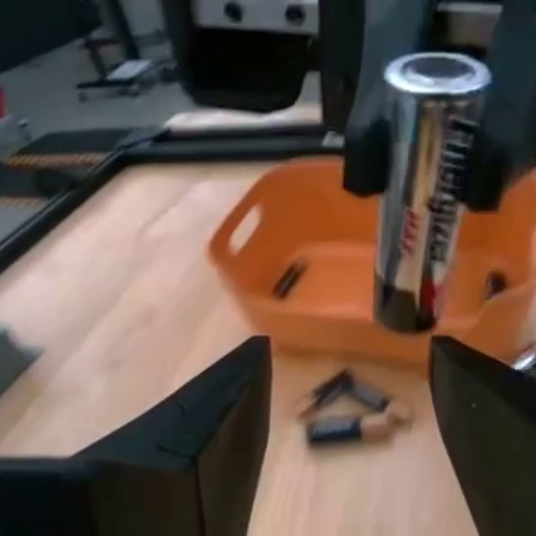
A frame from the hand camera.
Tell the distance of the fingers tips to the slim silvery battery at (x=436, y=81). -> About 2.5 inches
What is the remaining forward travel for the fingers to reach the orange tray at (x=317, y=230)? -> About 11.4 inches
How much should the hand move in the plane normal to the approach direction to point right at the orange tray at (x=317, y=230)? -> Left by 0.4 inches, then down by 1.8 inches
